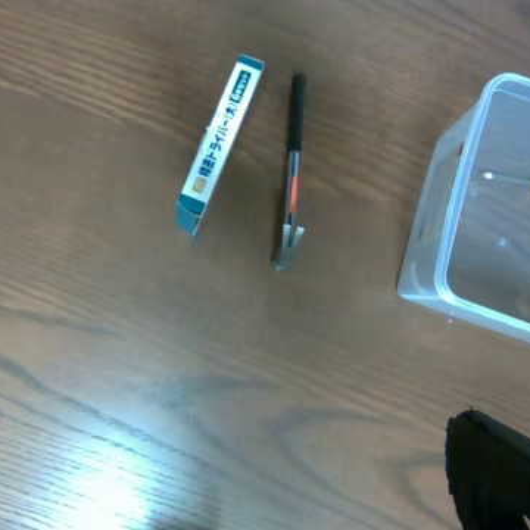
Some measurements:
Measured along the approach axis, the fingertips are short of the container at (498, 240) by 33.8 centimeters.
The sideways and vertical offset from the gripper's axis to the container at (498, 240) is 26.7 centimeters to the right and 10.2 centimeters down.
